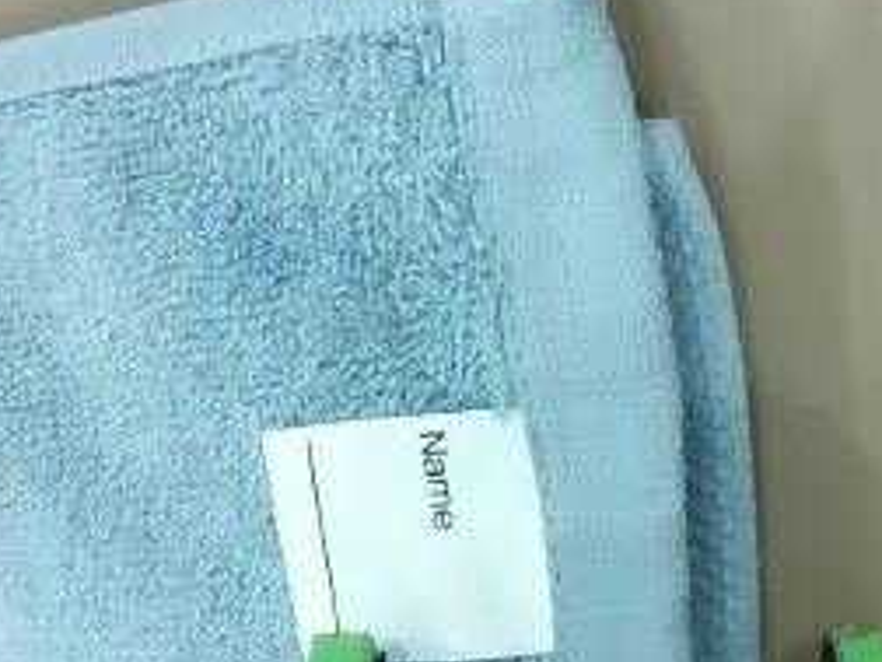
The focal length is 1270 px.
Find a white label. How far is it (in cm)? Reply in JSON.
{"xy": [407, 520], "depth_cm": 15.7}
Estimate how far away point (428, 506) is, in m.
0.16
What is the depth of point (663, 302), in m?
0.14
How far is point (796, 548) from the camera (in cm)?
15.2
